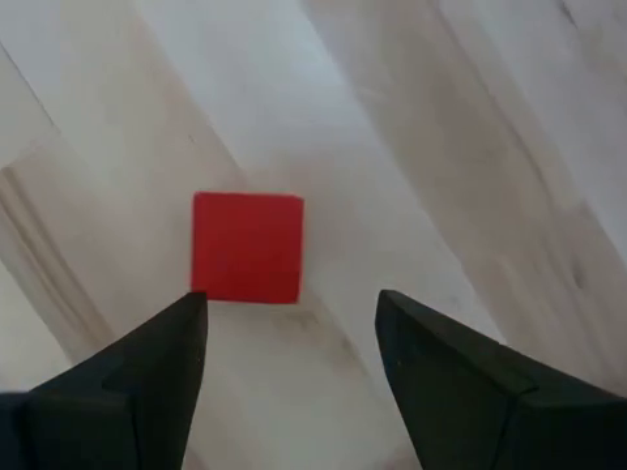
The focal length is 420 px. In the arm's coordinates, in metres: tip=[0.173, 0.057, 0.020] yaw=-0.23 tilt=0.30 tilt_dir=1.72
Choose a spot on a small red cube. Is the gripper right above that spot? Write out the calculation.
Small red cube: pixel (247, 248)
Spot straight below the gripper: (293, 305)
Offset right in the image ≈ -0.013 m
Offset up in the image ≈ 0.015 m
Image right, in the arm's axes = (cos(yaw), sin(yaw)) = (cos(-0.23), sin(-0.23)) = (0.974, -0.228)
Image up, in the arm's axes = (-sin(yaw), cos(yaw)) = (0.228, 0.974)
Move = offset right × image right + offset up × image up = -0.013 × (0.974, -0.228) + 0.015 × (0.228, 0.974) = (-0.009, 0.018) m
New position = tip + move = (0.173, 0.057) + (-0.009, 0.018) = (0.164, 0.075) m
Distance to move = √((-0.009)² + 0.018²) = 0.02012 m
Lined up (within 0.02 m)? 0.02012 ≥ 0.02, so no
